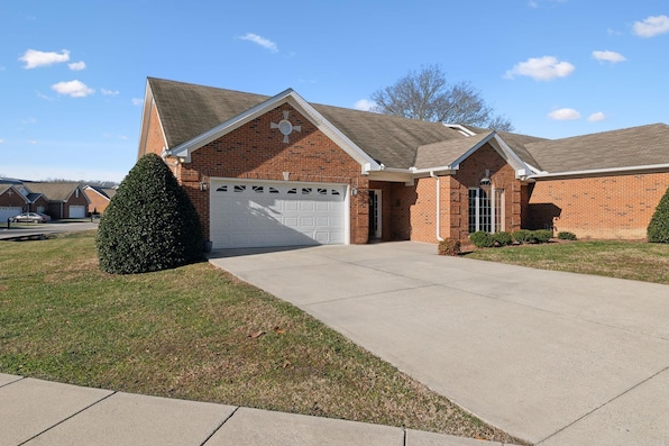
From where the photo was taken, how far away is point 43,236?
22090 millimetres

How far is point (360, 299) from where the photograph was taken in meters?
6.95

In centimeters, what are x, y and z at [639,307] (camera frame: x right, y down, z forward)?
(474, 131, 635)

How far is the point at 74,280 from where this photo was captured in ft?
29.4

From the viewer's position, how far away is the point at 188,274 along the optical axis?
9186mm

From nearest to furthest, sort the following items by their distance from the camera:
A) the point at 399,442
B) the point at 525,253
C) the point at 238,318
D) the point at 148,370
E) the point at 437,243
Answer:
the point at 399,442 → the point at 148,370 → the point at 238,318 → the point at 525,253 → the point at 437,243

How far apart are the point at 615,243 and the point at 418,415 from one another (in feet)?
48.1

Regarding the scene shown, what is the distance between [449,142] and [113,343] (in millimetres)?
15435

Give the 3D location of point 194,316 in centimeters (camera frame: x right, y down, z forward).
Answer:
(-205, 136, 603)

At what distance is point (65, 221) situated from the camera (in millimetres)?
58151

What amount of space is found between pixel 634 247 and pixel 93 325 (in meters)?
15.0

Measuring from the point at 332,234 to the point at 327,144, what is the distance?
3353mm

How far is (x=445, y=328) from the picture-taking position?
17.6 ft

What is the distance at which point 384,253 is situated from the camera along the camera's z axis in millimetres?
13088

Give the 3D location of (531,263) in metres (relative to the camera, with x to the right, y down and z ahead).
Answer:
(5.22, 1.07, 10.84)

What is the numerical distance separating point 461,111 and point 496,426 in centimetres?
4007

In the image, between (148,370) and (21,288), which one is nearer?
(148,370)

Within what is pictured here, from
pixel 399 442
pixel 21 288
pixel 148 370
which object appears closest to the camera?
pixel 399 442

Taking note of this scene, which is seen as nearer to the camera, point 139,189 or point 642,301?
point 642,301

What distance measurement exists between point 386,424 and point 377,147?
15.2 m

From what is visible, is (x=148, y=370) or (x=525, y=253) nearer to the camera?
(x=148, y=370)

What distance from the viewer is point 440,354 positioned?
4517 mm

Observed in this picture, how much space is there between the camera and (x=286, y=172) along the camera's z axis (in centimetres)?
1429
